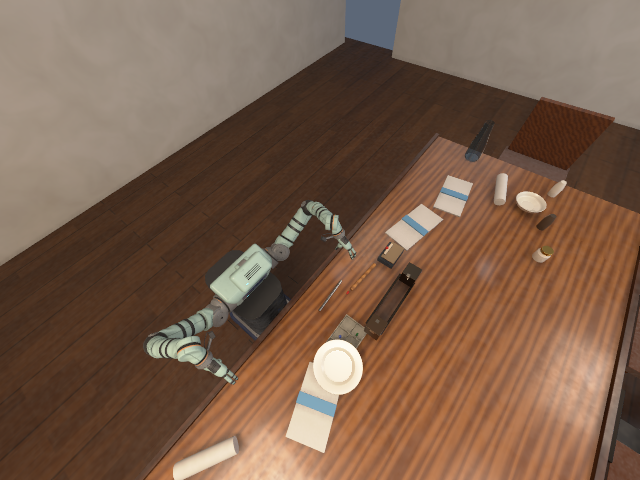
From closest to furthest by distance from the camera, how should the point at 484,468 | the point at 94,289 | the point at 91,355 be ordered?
the point at 484,468 < the point at 91,355 < the point at 94,289

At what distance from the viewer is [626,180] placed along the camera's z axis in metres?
2.984

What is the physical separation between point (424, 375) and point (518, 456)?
17.45 inches

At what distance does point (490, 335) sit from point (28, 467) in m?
3.100

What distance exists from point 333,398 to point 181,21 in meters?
3.834

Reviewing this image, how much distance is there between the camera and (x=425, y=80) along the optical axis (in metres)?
4.282

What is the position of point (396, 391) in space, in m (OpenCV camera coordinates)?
(0.360, 0.712, 1.263)

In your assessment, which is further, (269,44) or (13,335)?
(269,44)

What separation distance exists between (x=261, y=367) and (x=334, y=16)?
5550 millimetres

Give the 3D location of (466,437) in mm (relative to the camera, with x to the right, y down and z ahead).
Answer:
(632, 852, 1159)

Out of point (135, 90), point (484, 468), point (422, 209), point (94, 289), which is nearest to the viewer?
point (484, 468)

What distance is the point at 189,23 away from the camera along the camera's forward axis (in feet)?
9.727

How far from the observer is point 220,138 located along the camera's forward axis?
3710 millimetres

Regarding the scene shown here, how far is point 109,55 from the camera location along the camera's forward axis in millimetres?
2578

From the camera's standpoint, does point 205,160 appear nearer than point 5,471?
No

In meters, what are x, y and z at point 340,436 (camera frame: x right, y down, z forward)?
(0.090, 0.863, 1.180)

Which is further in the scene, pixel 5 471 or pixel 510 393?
pixel 5 471

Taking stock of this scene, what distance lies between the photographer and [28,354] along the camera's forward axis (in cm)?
225.0

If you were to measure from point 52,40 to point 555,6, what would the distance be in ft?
17.103

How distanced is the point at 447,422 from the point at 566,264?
3.822ft

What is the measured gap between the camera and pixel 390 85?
4248mm

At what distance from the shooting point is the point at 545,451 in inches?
44.19

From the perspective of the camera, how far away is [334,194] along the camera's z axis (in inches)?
120.57
